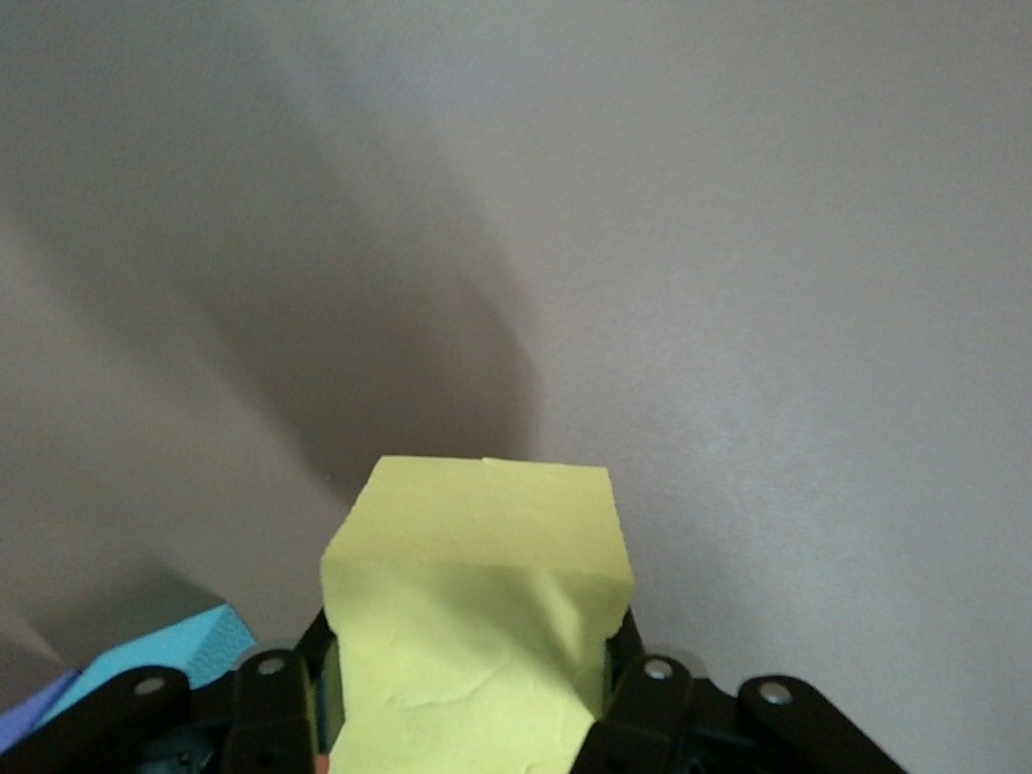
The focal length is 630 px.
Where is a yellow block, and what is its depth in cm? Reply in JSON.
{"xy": [478, 581], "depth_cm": 12.4}
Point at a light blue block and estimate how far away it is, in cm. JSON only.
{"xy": [202, 645], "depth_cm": 22.3}
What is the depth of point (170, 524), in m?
0.235
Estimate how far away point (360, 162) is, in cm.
19.7
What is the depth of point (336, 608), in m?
0.125
